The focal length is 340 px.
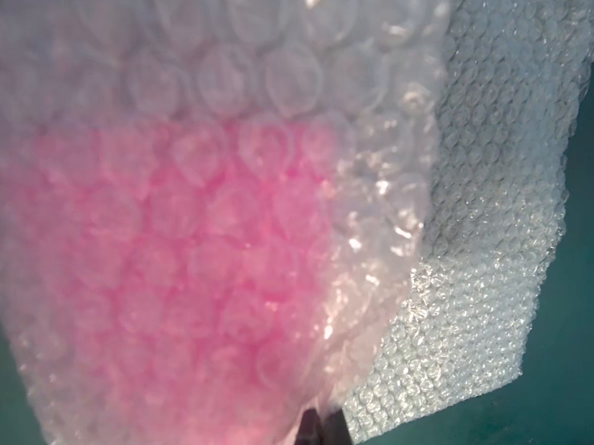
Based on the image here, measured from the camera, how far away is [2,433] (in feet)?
0.523

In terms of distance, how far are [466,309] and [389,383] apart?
6.1cm

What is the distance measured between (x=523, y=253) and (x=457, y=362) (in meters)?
0.077

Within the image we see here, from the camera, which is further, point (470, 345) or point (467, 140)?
point (470, 345)

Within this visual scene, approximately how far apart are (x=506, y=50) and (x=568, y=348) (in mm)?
244

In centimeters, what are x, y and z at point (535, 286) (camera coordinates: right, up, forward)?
(16.0, -4.0, 21.4)

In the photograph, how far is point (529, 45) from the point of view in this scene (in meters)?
0.142

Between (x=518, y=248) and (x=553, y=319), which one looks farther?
(x=553, y=319)

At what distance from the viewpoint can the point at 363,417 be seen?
0.204m

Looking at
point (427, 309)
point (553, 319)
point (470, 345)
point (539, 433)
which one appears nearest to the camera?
point (427, 309)

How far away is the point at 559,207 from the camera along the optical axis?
19.5 centimetres

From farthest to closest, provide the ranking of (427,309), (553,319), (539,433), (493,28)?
(539,433)
(553,319)
(427,309)
(493,28)

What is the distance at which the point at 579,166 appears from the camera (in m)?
0.192

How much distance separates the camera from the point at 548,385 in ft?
0.886

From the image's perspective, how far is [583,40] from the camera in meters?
0.155

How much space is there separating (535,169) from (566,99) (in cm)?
3.8

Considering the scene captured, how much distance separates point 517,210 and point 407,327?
8.7cm

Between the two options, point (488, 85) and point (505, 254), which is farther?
point (505, 254)

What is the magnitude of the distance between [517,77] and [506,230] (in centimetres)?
7.8

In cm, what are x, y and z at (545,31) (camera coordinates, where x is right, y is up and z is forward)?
(11.7, 8.4, 14.4)

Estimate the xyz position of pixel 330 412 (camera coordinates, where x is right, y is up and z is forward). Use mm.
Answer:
(9, -45, 88)

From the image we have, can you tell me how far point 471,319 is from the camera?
20.0cm

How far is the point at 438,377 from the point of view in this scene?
0.210 meters
